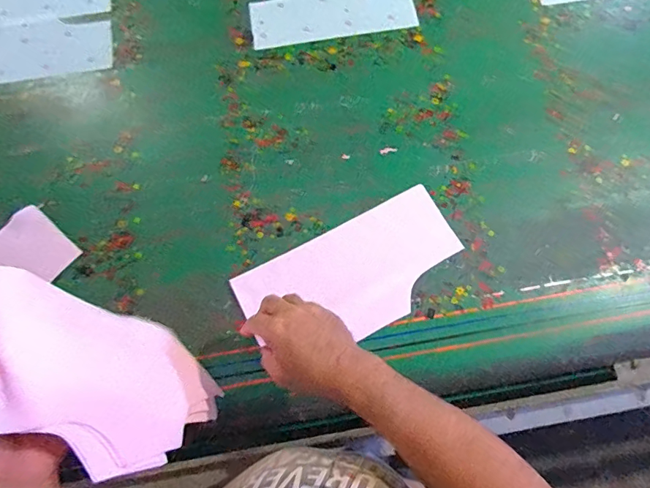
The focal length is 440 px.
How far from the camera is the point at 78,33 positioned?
2.662ft

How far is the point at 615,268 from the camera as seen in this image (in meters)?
0.621

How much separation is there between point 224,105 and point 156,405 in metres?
0.481

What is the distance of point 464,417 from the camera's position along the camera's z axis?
0.414 m

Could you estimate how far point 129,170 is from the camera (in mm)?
726

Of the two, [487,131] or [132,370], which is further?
[487,131]

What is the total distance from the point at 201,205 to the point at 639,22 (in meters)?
0.811

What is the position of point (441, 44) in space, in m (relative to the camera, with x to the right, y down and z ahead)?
(0.202, -0.341, 0.767)

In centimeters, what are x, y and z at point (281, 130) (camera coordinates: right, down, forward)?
(-6.8, -18.1, 72.8)

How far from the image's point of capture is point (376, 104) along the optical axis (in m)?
0.732

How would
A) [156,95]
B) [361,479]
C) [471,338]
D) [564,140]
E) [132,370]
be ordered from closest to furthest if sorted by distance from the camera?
[361,479] < [132,370] < [471,338] < [564,140] < [156,95]

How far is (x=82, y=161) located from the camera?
0.732 m

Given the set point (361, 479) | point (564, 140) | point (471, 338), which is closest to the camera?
point (361, 479)

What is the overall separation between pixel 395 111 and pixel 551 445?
4.367 ft

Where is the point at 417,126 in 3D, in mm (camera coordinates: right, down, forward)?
(150, -187, 714)

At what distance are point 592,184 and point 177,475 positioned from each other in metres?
0.719

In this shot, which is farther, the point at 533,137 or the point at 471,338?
the point at 533,137

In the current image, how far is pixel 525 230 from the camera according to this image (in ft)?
2.124

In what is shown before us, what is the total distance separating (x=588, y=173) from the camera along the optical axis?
669 mm

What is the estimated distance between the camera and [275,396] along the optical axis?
1.975 ft

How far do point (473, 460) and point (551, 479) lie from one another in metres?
1.362

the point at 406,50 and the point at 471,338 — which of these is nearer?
the point at 471,338

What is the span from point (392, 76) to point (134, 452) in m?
0.645
